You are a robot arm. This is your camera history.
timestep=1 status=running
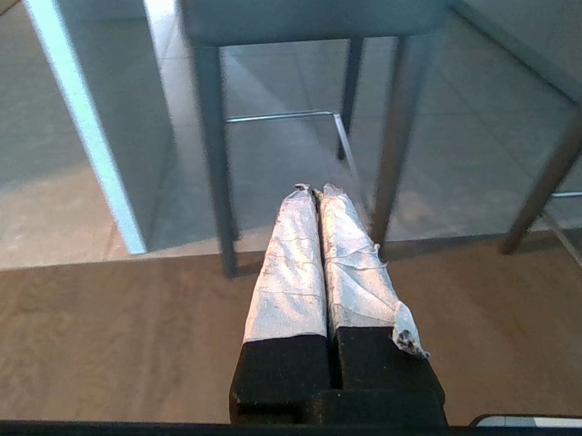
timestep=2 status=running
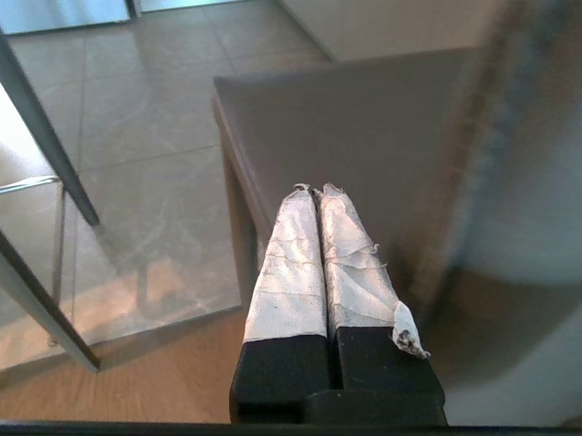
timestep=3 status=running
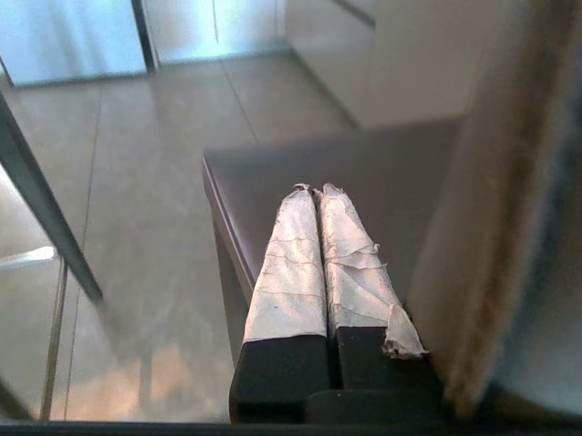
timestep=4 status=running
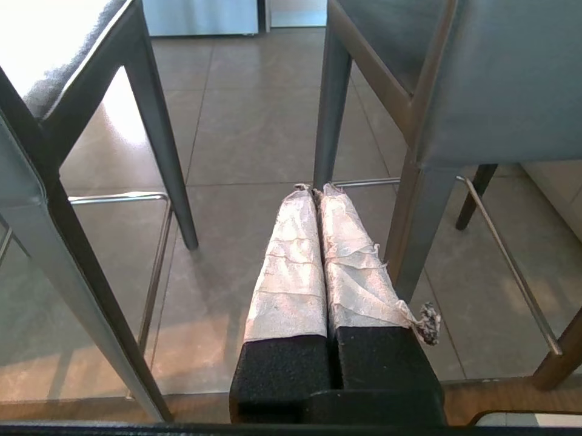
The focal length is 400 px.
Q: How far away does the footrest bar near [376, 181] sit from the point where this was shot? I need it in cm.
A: 116.0 centimeters
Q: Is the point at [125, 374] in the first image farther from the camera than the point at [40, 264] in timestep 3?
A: No
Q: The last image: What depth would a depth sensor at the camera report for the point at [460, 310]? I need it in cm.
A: 85.7 centimeters
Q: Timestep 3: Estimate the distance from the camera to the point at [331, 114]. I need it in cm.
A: 167.6 centimeters
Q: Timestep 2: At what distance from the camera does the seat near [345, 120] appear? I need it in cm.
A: 40.0 centimeters
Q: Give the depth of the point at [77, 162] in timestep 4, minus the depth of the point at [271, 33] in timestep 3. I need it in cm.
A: -84.6 centimeters
